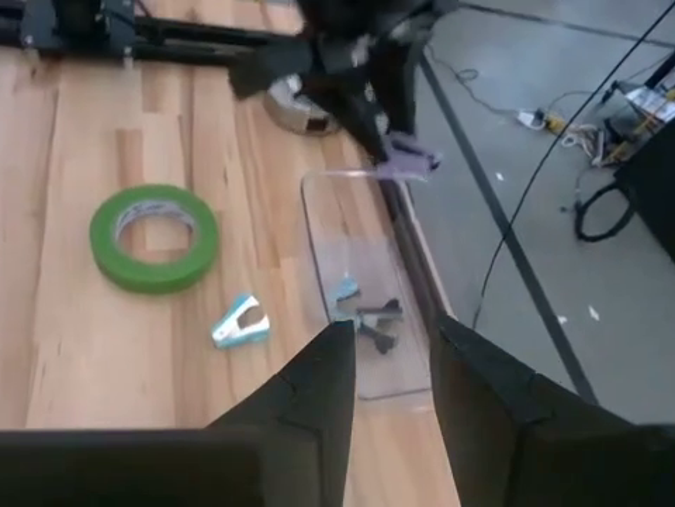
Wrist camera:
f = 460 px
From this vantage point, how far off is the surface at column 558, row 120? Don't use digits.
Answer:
Two thousand four hundred fifty-seven millimetres
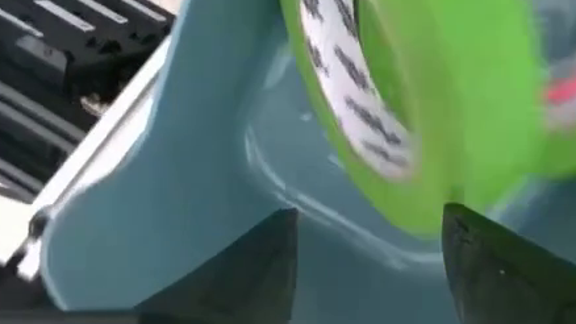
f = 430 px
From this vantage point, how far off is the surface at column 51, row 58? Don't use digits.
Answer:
Two hundred seventy-nine millimetres
